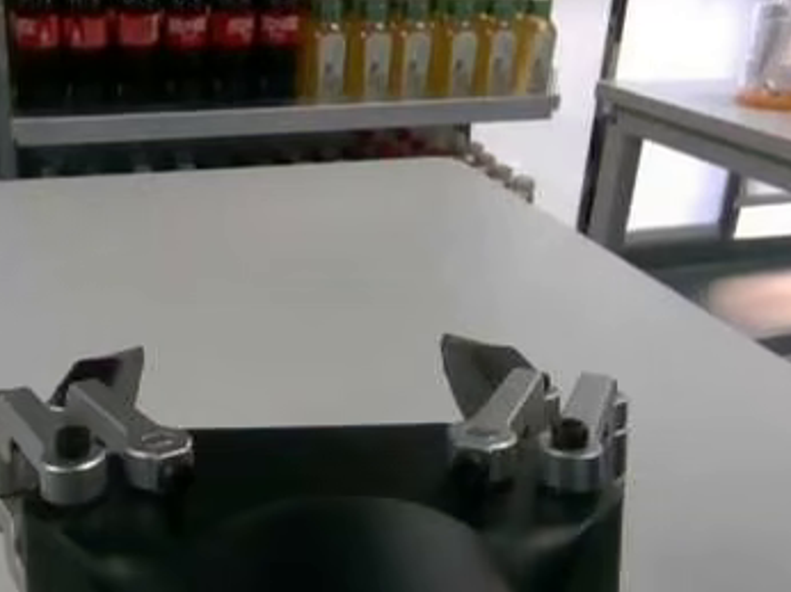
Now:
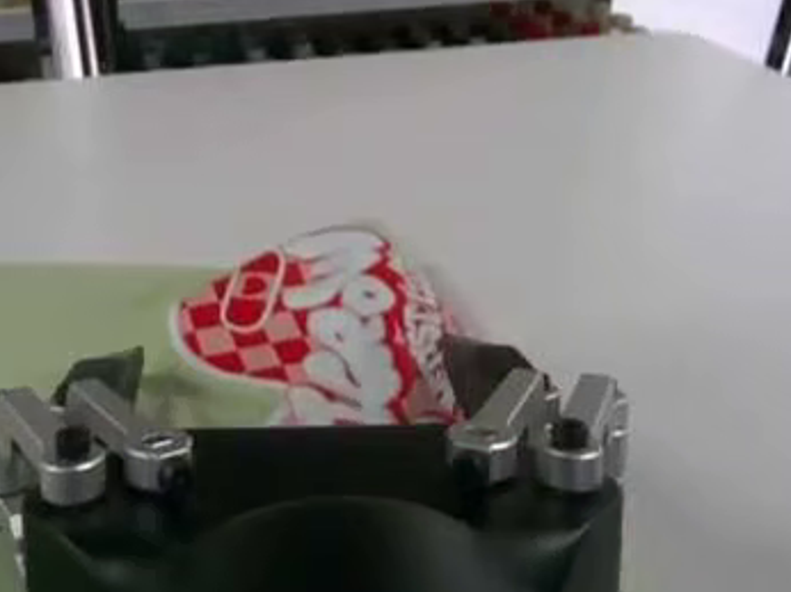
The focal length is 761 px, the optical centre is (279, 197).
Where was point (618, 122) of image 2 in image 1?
[368, 225]
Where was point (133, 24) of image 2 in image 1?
[25, 141]
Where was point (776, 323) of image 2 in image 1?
[411, 363]
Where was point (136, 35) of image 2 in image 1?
[27, 151]
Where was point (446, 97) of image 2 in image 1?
[242, 205]
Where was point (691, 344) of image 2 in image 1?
[344, 376]
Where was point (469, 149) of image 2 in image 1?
[243, 244]
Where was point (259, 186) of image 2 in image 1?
[67, 269]
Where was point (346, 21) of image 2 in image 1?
[228, 143]
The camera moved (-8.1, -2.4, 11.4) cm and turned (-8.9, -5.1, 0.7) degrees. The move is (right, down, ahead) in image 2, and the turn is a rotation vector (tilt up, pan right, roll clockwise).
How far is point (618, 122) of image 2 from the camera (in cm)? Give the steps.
Match in image 1: (368, 225)
Lens distortion: small
Corrected for the turn = (368, 225) rotated by (8.9, 5.1, -0.7) degrees = (438, 104)
Shift in x = 438 - 618 = -180 px
Pixels from centre = 438 - 279 = 159 px
Depth = (focal length * move right - pixels from centre * move ahead) / shift = (761 * (-8.1) - 159 * 11.4) / (-180) = (-6164.1 - 1812.6) / (-180) = -7976.7 / (-180) = 44.3 cm
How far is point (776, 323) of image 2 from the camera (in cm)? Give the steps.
Match in image 1: (411, 363)
Lens distortion: small
Corrected for the turn = (411, 363) rotated by (8.9, 5.1, -0.7) degrees = (480, 242)
Shift in x = 480 - 776 = -296 px
Pixels from centre = 480 - 279 = 201 px
Depth = (focal length * move right - pixels from centre * move ahead) / shift = (761 * (-8.1) - 201 * 11.4) / (-296) = (-6164.1 - 2291.4) / (-296) = -8455.5 / (-296) = 28.6 cm
